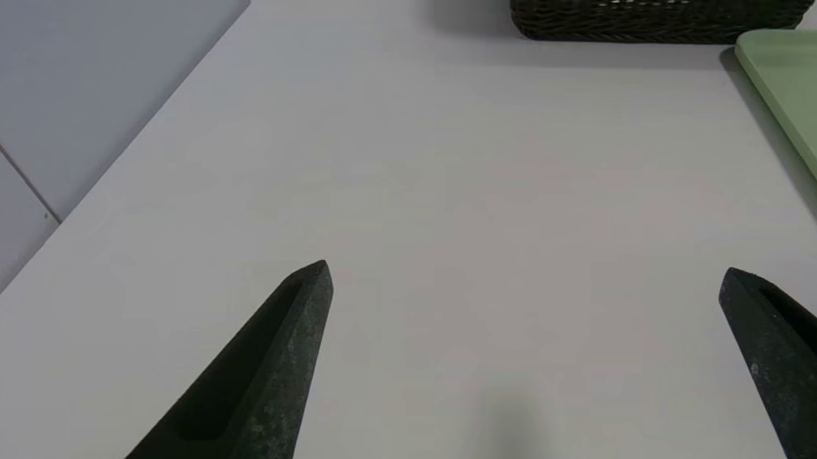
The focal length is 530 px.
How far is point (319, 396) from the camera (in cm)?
21.3
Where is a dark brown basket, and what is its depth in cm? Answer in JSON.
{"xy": [549, 25], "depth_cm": 42.5}
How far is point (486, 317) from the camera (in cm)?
24.1
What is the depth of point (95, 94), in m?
0.311
